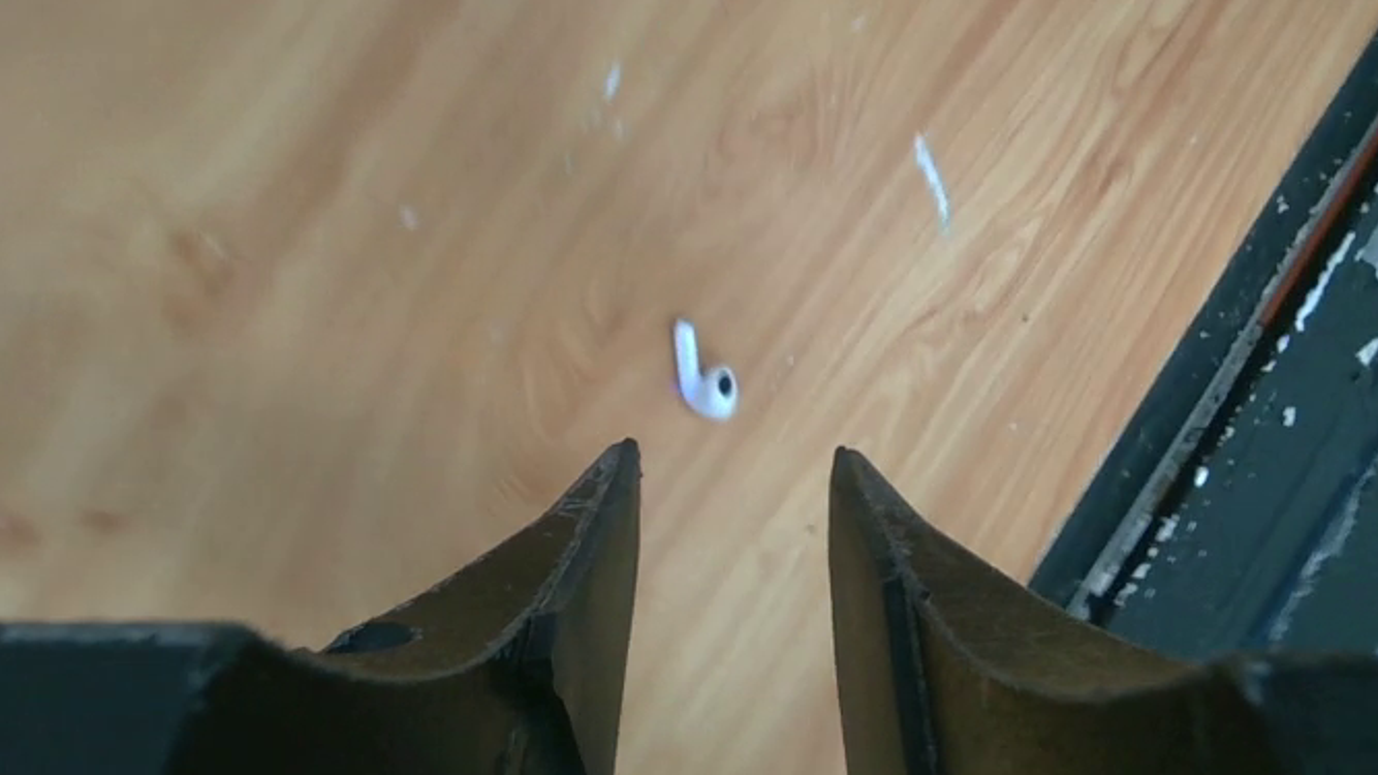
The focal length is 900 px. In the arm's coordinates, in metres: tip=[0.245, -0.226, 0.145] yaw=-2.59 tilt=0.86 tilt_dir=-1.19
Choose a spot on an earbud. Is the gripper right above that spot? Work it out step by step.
Earbud: pixel (705, 387)
Going straight down, the gripper lands at: (656, 397)
Offset right in the picture ≈ 0.015 m
Offset up in the picture ≈ 0.002 m
Picture right, in the arm's axes = (cos(yaw), sin(yaw)) = (cos(-2.59), sin(-2.59)) = (-0.852, -0.524)
Picture up, in the arm's axes = (-sin(yaw), cos(yaw)) = (0.524, -0.852)
Move = offset right × picture right + offset up × picture up = 0.015 × (-0.852, -0.524) + 0.002 × (0.524, -0.852) = (-0.012, -0.010) m
Target = tip + move = (0.245, -0.226) + (-0.012, -0.010) = (0.233, -0.236) m
Distance to move = √((-0.012)² + (-0.010)²) = 0.016 m
Lined up (within 0.02 m)? 0.016 < 0.02, so yes
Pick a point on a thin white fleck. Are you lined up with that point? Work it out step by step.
Thin white fleck: pixel (924, 156)
Going straight down, the gripper lands at: (656, 397)
Offset right in the picture ≈ 0.086 m
Offset up in the picture ≈ 0.077 m
Picture right, in the arm's axes = (cos(yaw), sin(yaw)) = (cos(-2.59), sin(-2.59)) = (-0.852, -0.524)
Picture up, in the arm's axes = (-sin(yaw), cos(yaw)) = (0.524, -0.852)
Move = offset right × picture right + offset up × picture up = 0.086 × (-0.852, -0.524) + 0.077 × (0.524, -0.852) = (-0.033, -0.111) m
Target = tip + move = (0.245, -0.226) + (-0.033, -0.111) = (0.212, -0.337) m
Distance to move = √((-0.033)² + (-0.111)²) = 0.116 m
Lined up (within 0.02 m)? 0.116 ≥ 0.02, so no
